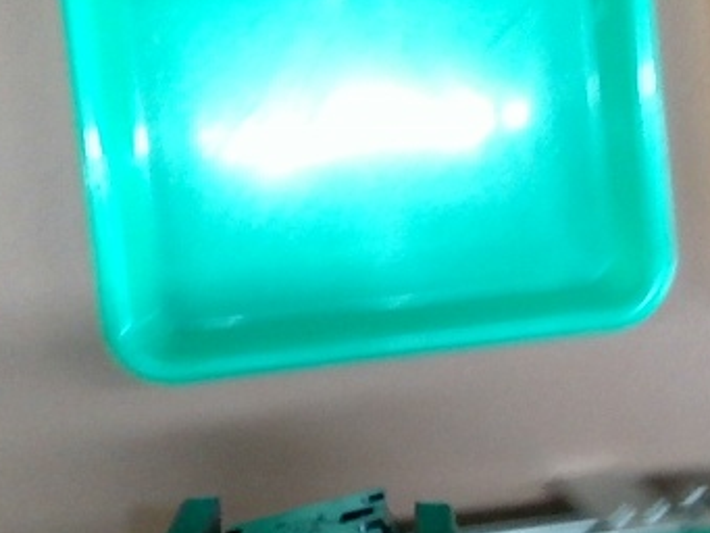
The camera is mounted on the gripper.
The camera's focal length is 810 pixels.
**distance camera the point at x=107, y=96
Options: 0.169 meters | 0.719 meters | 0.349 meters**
0.349 meters

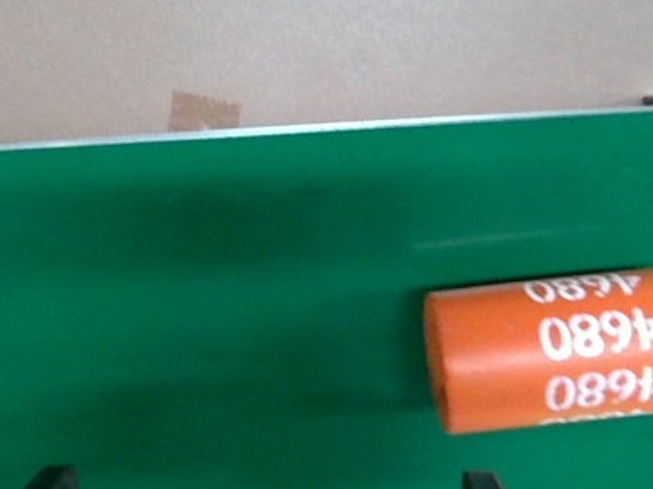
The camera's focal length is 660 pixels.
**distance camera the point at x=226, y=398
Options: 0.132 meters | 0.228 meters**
0.228 meters

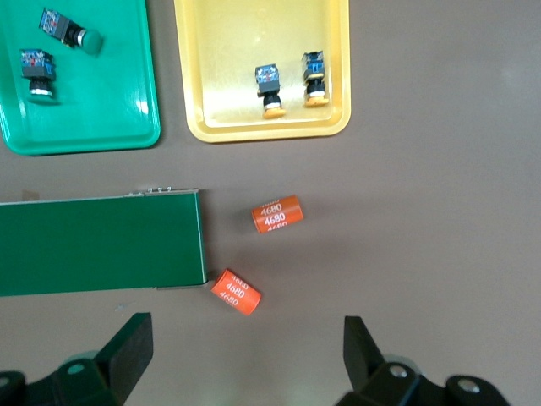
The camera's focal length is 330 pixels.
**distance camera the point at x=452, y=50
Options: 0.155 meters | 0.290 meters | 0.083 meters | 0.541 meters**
0.541 meters

